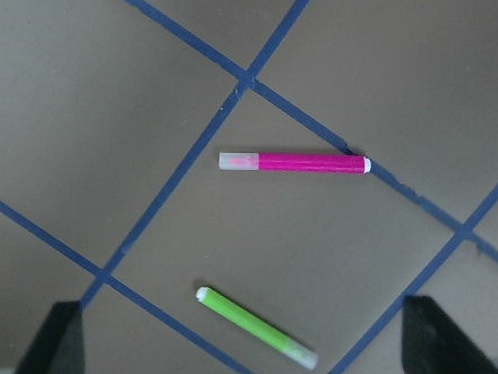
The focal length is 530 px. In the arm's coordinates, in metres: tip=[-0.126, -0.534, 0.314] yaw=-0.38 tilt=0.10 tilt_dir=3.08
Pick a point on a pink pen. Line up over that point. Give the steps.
Pink pen: pixel (294, 163)
Going straight down, the gripper lands at: (246, 134)
Offset right in the picture: about 0.042 m
Offset up in the picture: about -0.024 m
Picture right, in the arm's axes = (cos(yaw), sin(yaw)) = (cos(-0.38), sin(-0.38)) = (0.929, -0.371)
Picture up, in the arm's axes = (-sin(yaw), cos(yaw)) = (0.371, 0.929)
Move = offset right * picture right + offset up * picture up = 0.042 * (0.929, -0.371) + (-0.024) * (0.371, 0.929) = (0.030, -0.038) m
New position = tip + move = (-0.126, -0.534) + (0.030, -0.038) = (-0.096, -0.572) m
Length of the move = sqrt(0.030^2 + (-0.038)^2) = 0.048 m
Already lined up (within 0.02 m)? 0.048 >= 0.02, so no
